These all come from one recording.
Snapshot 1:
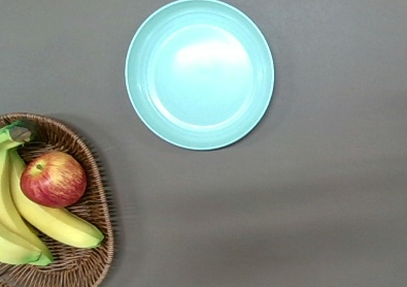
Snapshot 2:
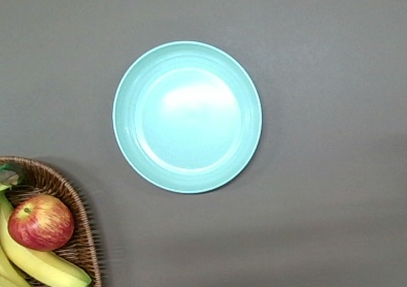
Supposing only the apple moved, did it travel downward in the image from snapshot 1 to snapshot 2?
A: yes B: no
A
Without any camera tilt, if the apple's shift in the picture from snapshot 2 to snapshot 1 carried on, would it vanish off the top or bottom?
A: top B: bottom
A
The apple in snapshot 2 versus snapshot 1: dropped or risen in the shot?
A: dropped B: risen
A
